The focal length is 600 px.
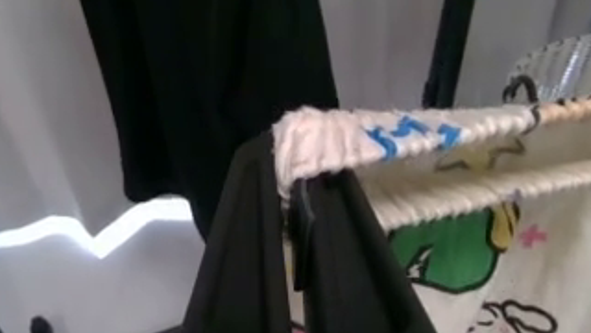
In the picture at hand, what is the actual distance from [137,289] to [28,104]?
1.401ft

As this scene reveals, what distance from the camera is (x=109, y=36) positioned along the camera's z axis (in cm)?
67.8

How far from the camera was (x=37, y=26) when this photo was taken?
1.010 m

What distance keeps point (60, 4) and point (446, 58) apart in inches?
25.07

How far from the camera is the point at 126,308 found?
118.9cm

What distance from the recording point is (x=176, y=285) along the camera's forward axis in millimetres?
1225

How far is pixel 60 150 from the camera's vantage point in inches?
46.97

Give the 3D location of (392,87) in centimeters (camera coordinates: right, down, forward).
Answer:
(21.7, -18.1, 142.7)

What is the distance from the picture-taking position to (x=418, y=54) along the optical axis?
1384 mm

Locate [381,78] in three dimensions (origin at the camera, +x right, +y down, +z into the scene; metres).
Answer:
(0.188, -0.198, 1.395)

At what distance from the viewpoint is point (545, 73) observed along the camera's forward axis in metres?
1.054

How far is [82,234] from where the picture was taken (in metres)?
1.275

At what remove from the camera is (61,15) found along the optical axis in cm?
101.2

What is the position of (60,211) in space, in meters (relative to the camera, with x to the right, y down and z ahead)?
(-0.525, 0.101, 1.298)
